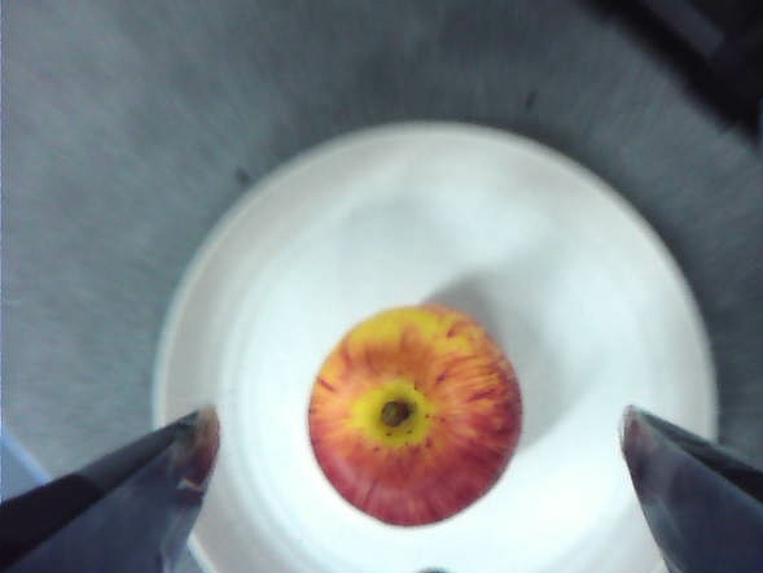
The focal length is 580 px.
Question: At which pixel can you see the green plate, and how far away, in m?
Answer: not in view

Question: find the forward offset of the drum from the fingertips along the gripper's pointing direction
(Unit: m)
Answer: no drum in this image

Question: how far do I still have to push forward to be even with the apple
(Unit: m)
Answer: 0.030

